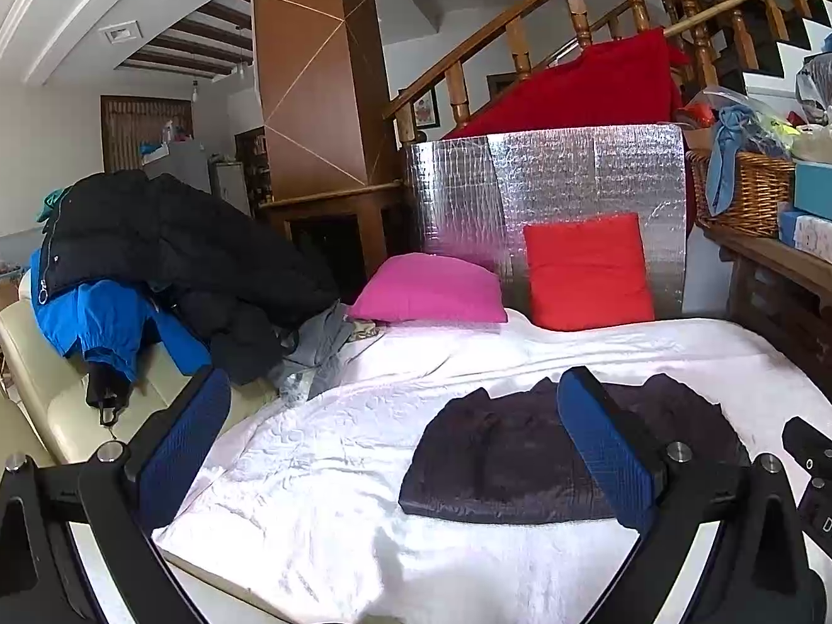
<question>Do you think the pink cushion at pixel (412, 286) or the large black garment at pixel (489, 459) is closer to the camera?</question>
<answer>The large black garment is nearer the lens.</answer>
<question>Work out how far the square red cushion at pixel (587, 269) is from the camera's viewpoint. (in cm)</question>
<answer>It's roughly 108.8 centimeters from the lens.</answer>
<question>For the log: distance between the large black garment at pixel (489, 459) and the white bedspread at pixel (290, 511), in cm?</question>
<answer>Looks like 31.8 centimeters.</answer>
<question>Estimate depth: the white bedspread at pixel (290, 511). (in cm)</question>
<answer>Somewhere near 49.8 centimeters.</answer>
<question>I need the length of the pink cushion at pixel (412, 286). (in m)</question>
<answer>My estimate is 0.358 meters.</answer>
